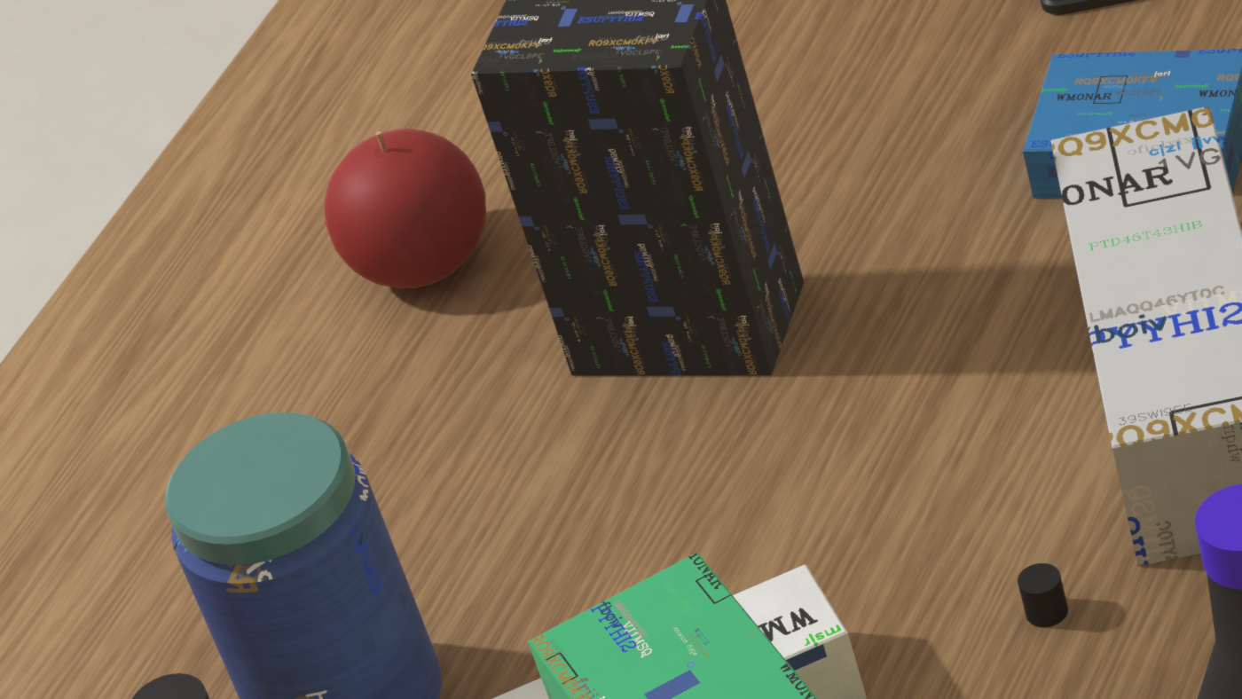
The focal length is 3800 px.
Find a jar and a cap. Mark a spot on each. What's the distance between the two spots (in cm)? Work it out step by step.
Jar: pixel (296, 566), depth ≈ 145.4 cm
Cap: pixel (1042, 594), depth ≈ 148.2 cm
Difference across the image ≈ 28.9 cm
Depth difference = 148.2 − 145.4 = 2.8 cm
Distance = √(difference across the image² + depth difference²) = √(28.9² + 2.8²) = 29.0 cm
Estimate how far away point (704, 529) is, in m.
1.586
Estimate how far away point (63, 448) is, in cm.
173.2
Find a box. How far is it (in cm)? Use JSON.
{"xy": [1160, 313], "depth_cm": 151.8}
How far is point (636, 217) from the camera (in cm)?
160.7
